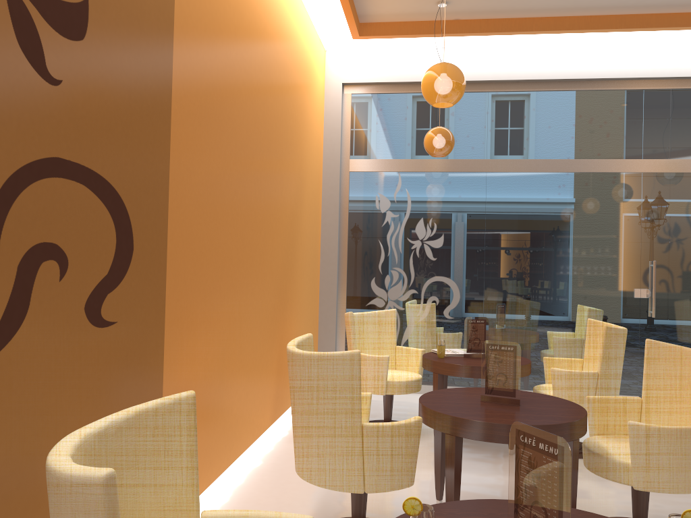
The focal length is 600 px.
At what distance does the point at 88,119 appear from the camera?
2.17 meters

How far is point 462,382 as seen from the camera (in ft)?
21.8

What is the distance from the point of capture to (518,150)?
662 cm

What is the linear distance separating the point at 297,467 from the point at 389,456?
0.50 m

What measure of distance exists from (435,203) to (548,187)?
48.8 inches

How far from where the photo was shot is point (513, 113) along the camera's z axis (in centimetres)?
663

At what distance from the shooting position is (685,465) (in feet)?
9.32

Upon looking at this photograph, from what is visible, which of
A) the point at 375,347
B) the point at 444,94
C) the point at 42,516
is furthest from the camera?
the point at 375,347

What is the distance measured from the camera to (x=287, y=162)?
5.16 meters

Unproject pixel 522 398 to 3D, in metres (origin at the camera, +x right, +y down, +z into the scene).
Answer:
(1.00, 0.79, 3.38)

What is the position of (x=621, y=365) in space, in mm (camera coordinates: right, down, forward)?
(2090, 809, 4526)

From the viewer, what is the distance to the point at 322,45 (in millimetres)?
6677

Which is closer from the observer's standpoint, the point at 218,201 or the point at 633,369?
the point at 218,201

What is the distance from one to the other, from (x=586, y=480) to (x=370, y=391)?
174 cm

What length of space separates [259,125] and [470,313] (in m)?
3.47

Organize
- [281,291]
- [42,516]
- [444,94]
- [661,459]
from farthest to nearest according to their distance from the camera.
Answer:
[281,291]
[444,94]
[661,459]
[42,516]

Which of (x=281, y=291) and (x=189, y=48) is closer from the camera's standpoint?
(x=189, y=48)

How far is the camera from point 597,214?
6.49 metres

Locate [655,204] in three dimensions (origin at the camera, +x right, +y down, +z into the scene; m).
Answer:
(3.32, -0.58, 6.41)

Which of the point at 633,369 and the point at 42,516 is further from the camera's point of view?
the point at 633,369

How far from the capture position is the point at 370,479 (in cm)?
275

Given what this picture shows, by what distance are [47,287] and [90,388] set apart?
0.47 m

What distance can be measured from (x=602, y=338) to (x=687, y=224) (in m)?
2.81
